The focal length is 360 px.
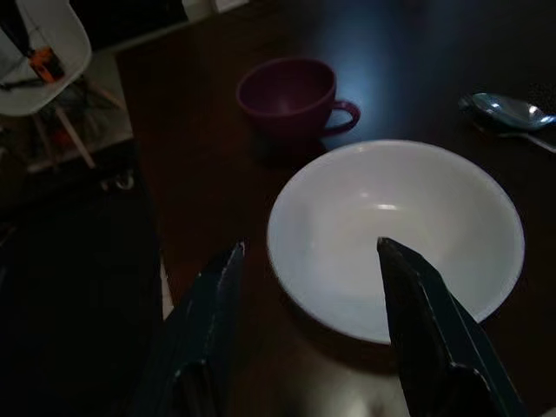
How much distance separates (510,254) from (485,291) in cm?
2.7

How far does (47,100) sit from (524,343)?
125.5cm

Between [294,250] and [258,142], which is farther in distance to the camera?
[258,142]

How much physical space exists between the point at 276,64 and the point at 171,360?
33.1cm

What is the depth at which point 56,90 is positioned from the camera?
1.069 meters

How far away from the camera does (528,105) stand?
0.317m

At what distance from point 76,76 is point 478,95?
1165mm

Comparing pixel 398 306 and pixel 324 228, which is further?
pixel 324 228

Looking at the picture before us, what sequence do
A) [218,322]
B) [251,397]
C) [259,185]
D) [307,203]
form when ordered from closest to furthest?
[218,322]
[251,397]
[307,203]
[259,185]

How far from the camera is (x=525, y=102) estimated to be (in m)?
0.319

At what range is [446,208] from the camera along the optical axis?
0.247 metres

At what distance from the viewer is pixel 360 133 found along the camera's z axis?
0.351 meters

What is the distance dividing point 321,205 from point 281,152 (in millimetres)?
102

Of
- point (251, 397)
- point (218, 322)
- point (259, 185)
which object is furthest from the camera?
point (259, 185)

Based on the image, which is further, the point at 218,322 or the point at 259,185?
the point at 259,185

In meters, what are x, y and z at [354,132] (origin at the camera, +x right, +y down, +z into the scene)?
(0.073, -0.076, 0.353)

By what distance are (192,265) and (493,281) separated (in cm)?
21.5

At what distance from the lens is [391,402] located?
0.671ft

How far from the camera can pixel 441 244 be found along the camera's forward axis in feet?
0.790

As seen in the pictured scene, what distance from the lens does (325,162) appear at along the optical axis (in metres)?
0.274

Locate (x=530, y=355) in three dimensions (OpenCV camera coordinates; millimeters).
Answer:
(146, 87, 208)

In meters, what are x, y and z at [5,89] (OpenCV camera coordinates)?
(-0.885, -0.382, 1.119)

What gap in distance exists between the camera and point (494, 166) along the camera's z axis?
0.983ft
